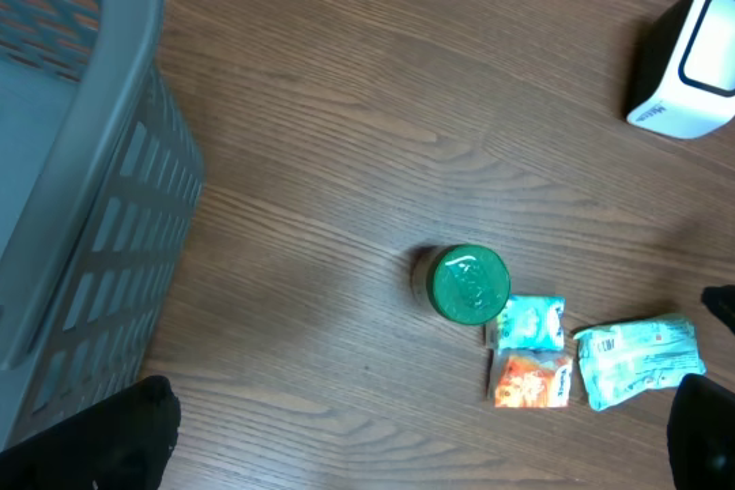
Longest side of the packet located at [639, 354] — how long?
Answer:
~0.124 meters
From the camera's point of view, is the packet located at [639, 354] or the grey plastic basket located at [82, 169] farther away?
Answer:
The packet
Does the packet located at [639, 354] measure less than 0.2 meters from side to side?
Answer:
Yep
